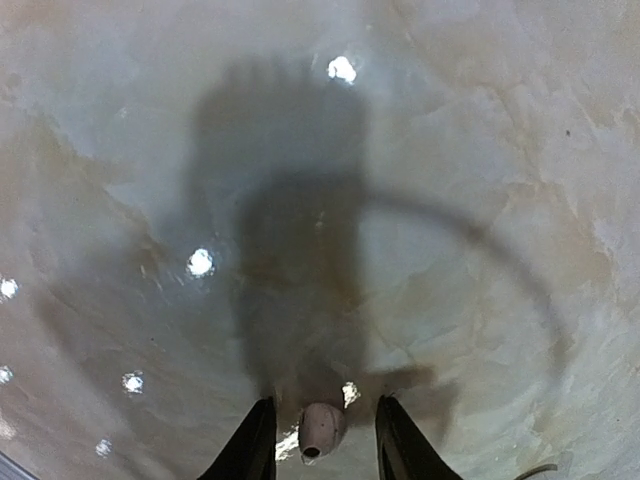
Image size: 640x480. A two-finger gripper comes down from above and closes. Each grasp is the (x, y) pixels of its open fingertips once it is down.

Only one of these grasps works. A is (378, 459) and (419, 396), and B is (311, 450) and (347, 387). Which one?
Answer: B

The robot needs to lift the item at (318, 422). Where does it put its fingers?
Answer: [[260, 437], [385, 398]]

